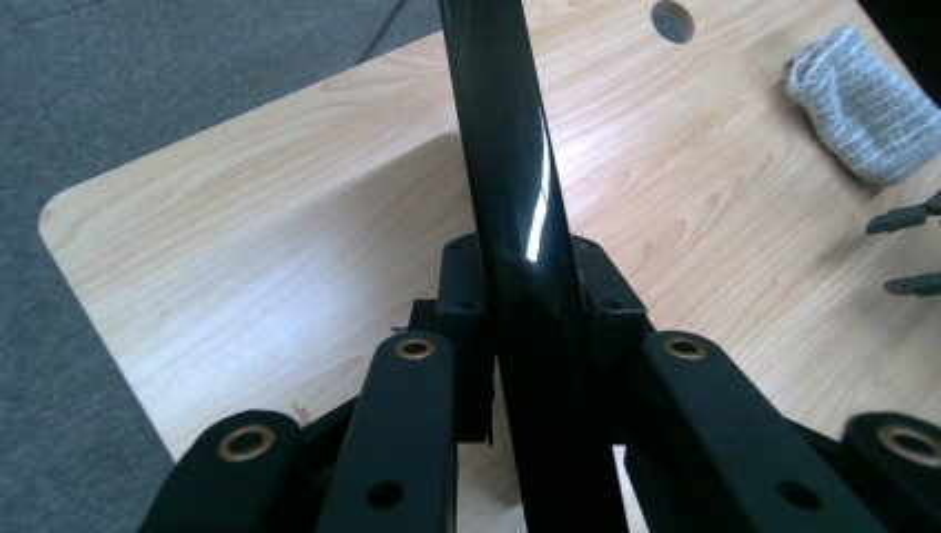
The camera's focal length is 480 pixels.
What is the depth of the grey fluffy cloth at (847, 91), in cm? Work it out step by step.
Real span ≈ 15.3 cm
Edges: (805, 49), (921, 165)
Apparent span = sqrt((921 - 805)^2 + (165 - 49)^2) = 164 px
Depth = focal length * real span / apparent span = 480 * 15.3 / 164 = 44.8 cm
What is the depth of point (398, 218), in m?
0.360
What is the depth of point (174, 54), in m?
0.993
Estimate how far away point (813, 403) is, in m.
0.416
